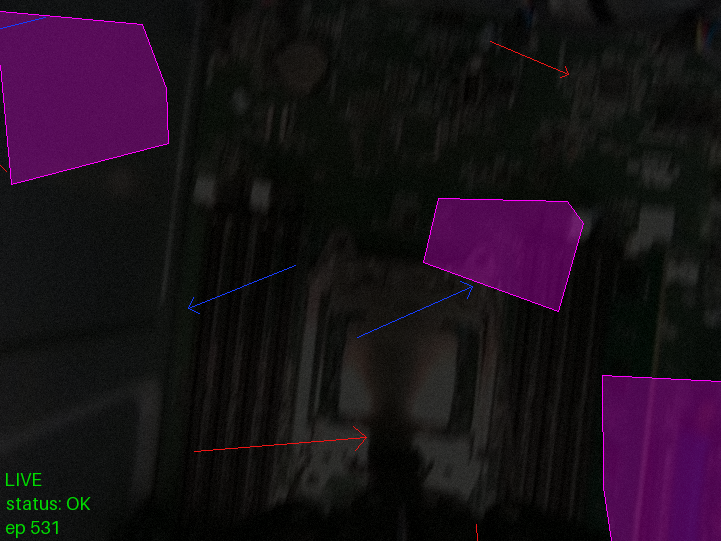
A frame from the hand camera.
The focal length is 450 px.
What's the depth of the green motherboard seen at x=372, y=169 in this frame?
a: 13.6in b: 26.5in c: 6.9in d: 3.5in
c
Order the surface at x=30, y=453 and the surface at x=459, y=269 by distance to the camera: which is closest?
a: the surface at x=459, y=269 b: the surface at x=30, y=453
b
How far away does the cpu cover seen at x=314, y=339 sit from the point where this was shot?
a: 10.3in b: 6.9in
b
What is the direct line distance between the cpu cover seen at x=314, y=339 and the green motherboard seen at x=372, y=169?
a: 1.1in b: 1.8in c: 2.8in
c
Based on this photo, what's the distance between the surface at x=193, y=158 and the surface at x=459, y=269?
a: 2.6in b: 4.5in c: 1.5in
b
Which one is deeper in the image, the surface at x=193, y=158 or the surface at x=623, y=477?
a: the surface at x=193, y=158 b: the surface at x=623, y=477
a
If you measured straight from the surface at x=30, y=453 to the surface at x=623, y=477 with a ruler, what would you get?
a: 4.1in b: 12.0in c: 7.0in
c
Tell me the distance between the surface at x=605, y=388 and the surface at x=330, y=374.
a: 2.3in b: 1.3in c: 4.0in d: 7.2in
c
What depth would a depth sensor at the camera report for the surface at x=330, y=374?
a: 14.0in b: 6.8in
b
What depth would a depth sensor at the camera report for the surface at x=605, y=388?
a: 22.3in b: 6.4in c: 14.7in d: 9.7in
b
